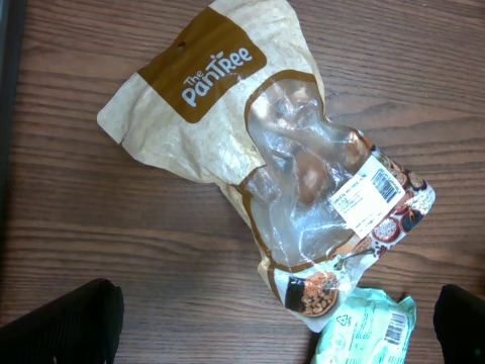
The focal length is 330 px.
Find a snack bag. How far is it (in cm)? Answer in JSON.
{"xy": [212, 115], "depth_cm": 19.9}
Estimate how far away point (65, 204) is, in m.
0.233
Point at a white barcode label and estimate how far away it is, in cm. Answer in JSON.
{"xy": [394, 335], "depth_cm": 26.2}
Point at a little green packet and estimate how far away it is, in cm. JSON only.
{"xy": [370, 327], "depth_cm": 25.8}
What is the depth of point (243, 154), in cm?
20.4
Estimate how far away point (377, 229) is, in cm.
24.0
